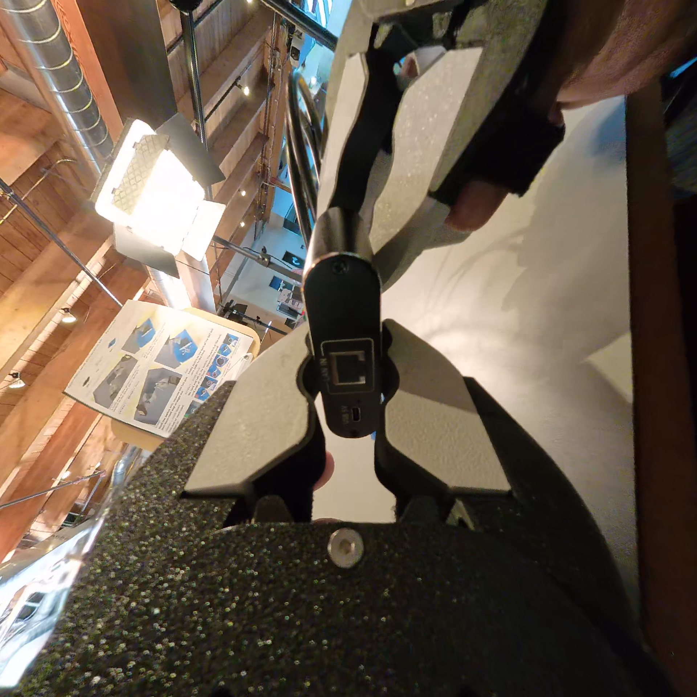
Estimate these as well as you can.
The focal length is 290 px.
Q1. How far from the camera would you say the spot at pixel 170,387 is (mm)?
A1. 682 mm

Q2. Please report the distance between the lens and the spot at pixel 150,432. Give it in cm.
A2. 65.1 cm

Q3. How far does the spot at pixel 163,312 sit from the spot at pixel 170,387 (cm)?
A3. 20.2 cm

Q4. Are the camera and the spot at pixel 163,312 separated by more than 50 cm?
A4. yes

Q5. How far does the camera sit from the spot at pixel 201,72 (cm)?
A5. 412.2 cm

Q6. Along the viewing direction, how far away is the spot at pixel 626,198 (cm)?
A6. 12.9 cm

